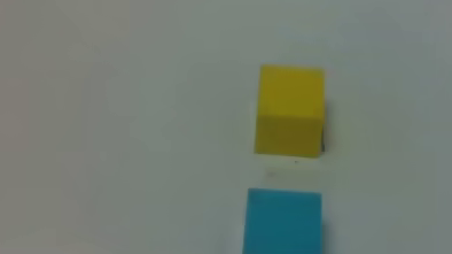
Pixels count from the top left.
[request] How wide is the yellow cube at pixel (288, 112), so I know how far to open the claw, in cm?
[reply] 4.0cm or so.
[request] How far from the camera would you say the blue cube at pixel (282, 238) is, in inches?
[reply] Around 14.0in.
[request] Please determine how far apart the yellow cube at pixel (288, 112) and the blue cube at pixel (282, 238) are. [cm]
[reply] Somewhere around 8.2cm.
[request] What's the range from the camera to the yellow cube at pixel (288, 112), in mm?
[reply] 403mm from the camera.
